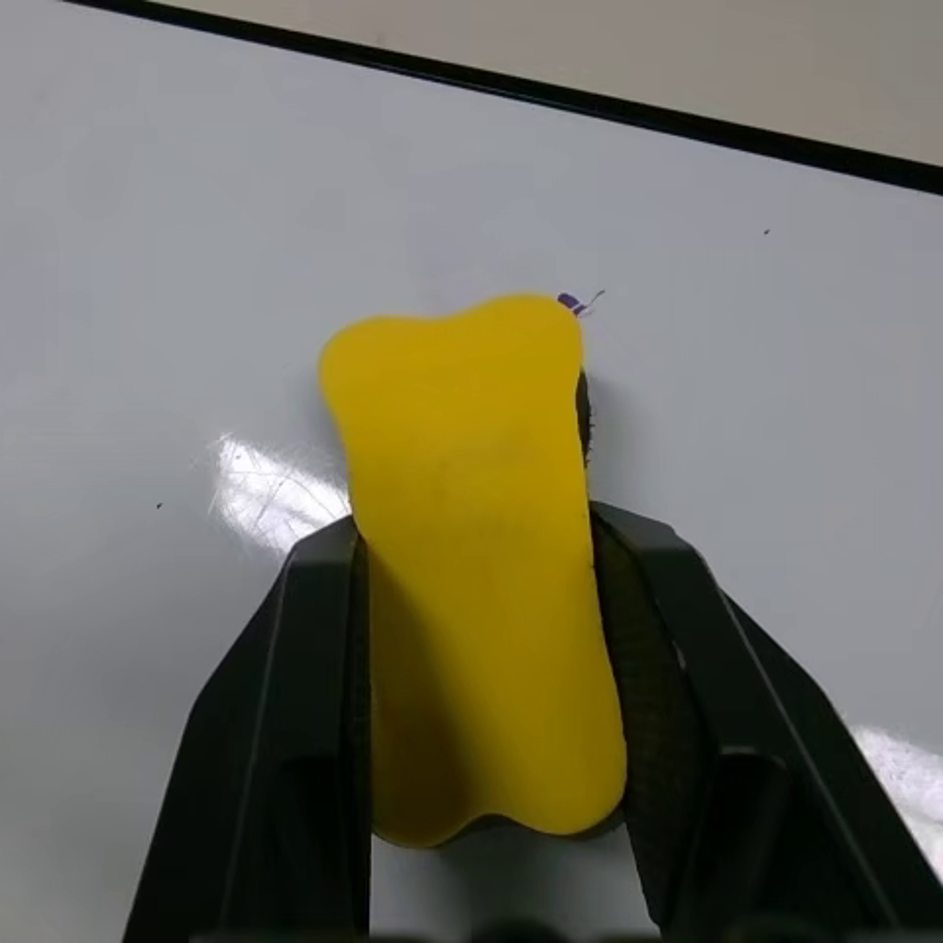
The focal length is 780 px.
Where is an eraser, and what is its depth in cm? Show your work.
Location: (472, 572)
Opposite edges: (445, 316), (500, 814)
Size in the image = sqrt((500 - 445)^2 + (814 - 316)^2) = 501 px
Real size ≈ 6.2 cm
Depth = focal length * real size / size in the image = 780 * 6.2 / 501 = 9.7 cm
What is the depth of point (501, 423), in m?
0.097
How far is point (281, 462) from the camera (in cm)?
13.3
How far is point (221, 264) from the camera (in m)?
0.150
